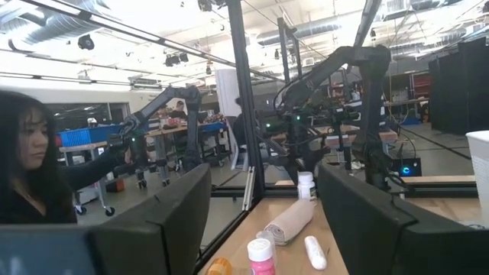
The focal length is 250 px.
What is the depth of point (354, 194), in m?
0.077
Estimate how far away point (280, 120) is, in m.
0.678
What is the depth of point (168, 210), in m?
0.064
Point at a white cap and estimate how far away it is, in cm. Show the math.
Location: (260, 251)
Edge pixels: (247, 250), (272, 250)
Size in pixels = 272 − 247 = 25 px
Physical size ≈ 3.7 cm
Distance = focal length × physical size / size in pixels = 250 × 3.7 / 25 = 37.0 cm
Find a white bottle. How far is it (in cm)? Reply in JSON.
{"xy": [306, 186], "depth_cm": 68.1}
